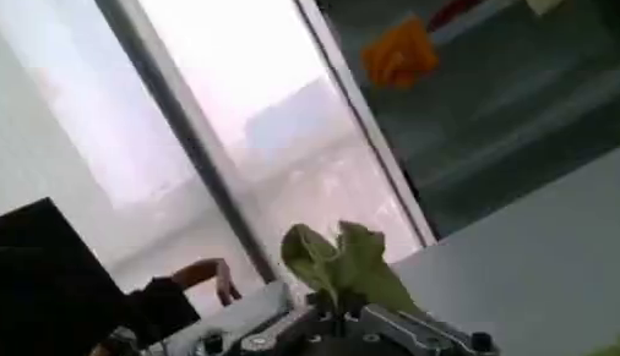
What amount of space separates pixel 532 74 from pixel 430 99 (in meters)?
0.374

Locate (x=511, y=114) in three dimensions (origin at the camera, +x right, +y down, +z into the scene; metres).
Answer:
(0.668, -0.210, 1.347)

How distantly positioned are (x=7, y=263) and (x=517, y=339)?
850mm

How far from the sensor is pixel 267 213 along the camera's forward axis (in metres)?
1.847

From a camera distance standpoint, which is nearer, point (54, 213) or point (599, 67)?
point (54, 213)

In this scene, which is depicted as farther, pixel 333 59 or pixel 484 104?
pixel 484 104

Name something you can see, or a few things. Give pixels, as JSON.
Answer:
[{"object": "shirt", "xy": [346, 266]}]

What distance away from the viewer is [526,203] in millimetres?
613

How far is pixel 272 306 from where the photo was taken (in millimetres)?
759

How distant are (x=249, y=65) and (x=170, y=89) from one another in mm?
370

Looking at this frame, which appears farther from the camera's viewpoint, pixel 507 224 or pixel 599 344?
pixel 507 224

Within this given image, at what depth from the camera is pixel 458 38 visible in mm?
1462

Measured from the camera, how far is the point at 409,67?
1115mm

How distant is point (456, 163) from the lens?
1.207 metres

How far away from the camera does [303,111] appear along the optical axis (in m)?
1.741

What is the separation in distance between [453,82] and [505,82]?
0.614 feet

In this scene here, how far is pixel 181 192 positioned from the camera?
6.130 ft

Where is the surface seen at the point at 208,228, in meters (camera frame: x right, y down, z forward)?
(-0.475, 0.237, 1.889)
